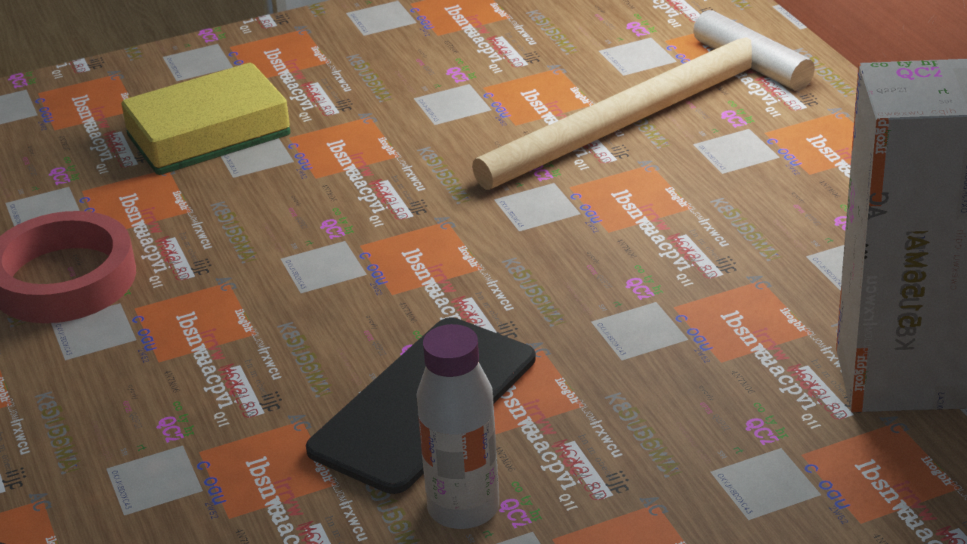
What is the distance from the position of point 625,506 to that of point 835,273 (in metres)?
0.27

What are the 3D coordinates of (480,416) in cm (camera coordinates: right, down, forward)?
(-0.1, 8.0, 100.3)

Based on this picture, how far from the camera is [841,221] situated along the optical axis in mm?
1274

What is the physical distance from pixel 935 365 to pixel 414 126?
48.6 centimetres

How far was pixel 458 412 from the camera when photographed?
3.264 ft

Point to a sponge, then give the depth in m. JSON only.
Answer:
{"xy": [205, 118], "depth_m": 1.372}

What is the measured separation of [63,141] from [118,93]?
0.08 m

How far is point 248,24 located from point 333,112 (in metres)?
0.17

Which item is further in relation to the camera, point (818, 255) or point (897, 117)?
point (818, 255)

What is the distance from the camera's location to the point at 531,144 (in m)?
1.33

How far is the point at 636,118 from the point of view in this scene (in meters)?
1.38

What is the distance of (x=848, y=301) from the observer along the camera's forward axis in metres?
1.10

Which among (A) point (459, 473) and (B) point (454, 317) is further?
(B) point (454, 317)

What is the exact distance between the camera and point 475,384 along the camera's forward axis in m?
1.00

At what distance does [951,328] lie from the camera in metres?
1.07

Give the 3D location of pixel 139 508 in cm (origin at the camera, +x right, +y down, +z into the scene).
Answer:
(-20.3, 14.0, 107.2)

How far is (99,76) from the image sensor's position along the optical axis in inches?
58.98

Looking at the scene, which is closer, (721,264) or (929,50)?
(721,264)
